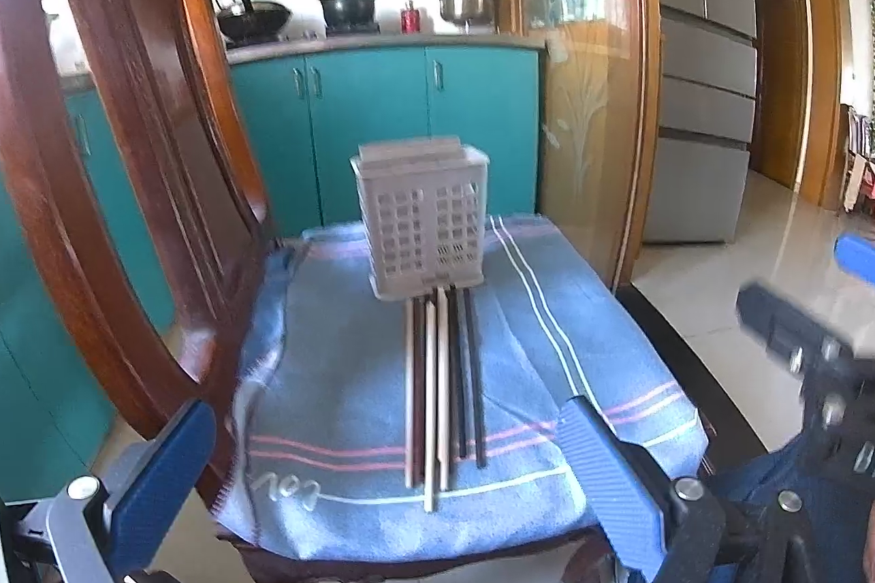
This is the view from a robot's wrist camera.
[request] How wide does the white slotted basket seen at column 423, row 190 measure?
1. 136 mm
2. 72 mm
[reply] 1
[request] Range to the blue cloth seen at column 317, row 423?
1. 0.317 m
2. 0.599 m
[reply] 1
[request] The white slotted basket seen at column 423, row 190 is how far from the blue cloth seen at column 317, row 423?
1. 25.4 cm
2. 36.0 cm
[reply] 1
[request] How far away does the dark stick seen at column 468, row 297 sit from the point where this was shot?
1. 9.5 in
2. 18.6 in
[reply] 2
